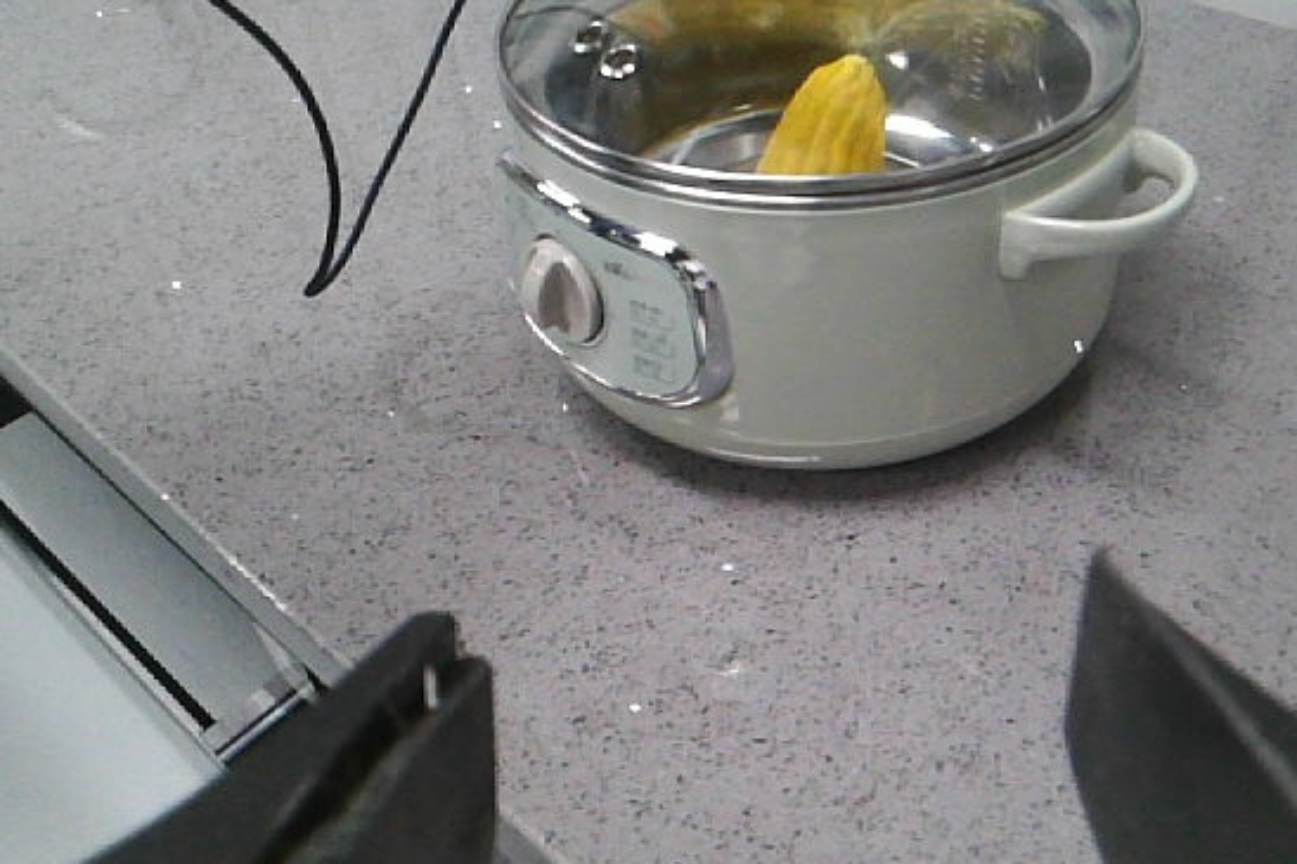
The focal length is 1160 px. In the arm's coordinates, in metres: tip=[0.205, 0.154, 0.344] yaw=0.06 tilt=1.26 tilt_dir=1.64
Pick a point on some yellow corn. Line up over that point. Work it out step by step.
Yellow corn: pixel (827, 117)
Where the gripper would land: below the picture
Error right in the picture: about 0.023 m
Error up in the picture: about 0.362 m
Picture right, in the arm's axes = (cos(yaw), sin(yaw)) = (cos(0.06), sin(0.06)) = (0.998, 0.060)
Picture up, in the arm's axes = (-sin(yaw), cos(yaw)) = (-0.060, 0.998)
Move = error right * picture right + error up * picture up = 0.023 * (0.998, 0.060) + 0.362 * (-0.060, 0.998) = (0.001, 0.363) m
Goal = tip + move = (0.205, 0.154) + (0.001, 0.363) = (0.206, 0.517) m
Length of the move = sqrt(0.001^2 + 0.363^2) = 0.363 m
Lined up already (within 0.02 m)? 0.363 >= 0.02, so no
